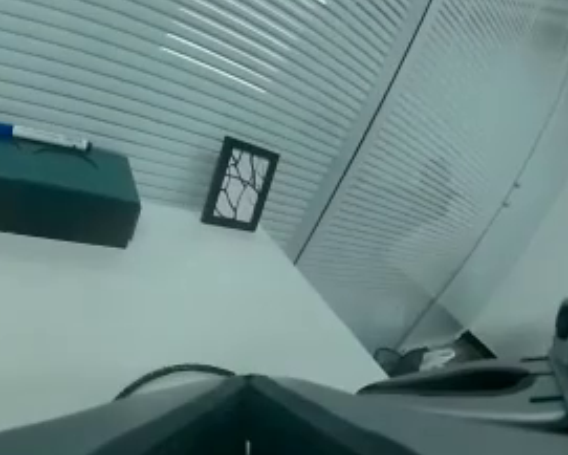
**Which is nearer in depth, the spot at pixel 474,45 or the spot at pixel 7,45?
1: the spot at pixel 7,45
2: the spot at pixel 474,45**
1

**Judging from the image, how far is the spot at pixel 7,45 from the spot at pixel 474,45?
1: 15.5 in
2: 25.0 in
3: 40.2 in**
3

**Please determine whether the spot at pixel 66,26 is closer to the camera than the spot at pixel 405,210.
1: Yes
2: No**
1

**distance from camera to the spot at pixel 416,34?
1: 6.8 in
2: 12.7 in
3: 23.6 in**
3

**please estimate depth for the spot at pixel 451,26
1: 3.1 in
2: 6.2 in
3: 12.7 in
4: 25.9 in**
4

